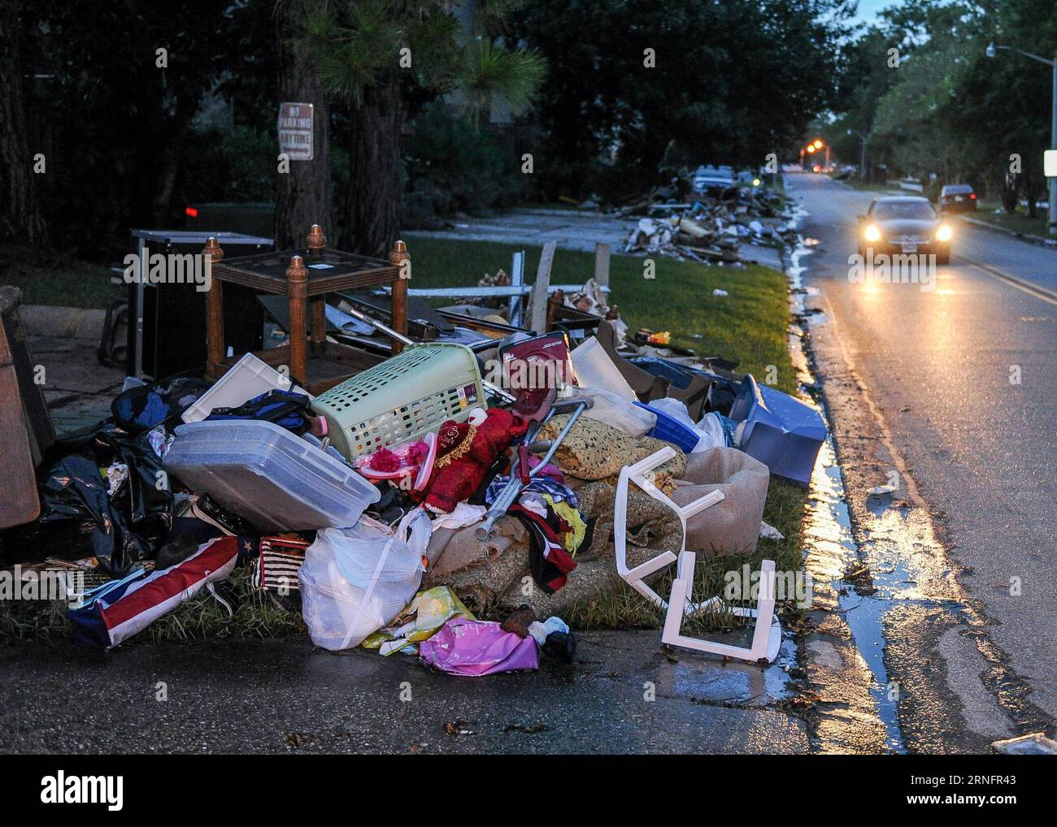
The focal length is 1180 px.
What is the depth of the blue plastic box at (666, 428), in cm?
630.5
